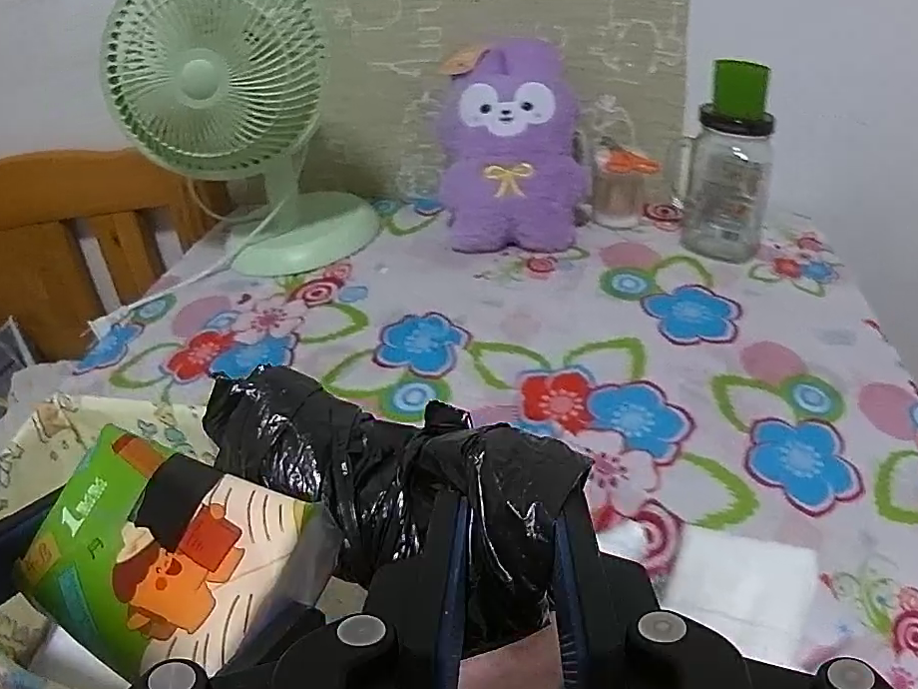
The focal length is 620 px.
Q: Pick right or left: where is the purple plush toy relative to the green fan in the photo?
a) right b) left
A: a
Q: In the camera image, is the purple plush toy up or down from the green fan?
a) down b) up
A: a
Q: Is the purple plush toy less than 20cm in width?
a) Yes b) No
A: a
